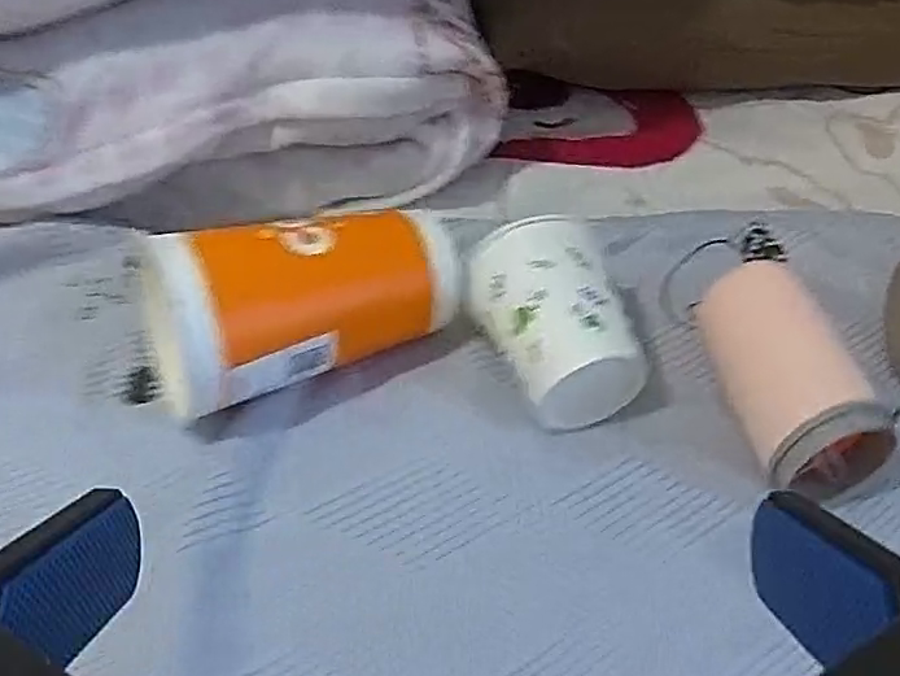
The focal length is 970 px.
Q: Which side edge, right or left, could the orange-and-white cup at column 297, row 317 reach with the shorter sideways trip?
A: left
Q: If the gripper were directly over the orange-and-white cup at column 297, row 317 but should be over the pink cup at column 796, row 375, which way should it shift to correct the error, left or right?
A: right
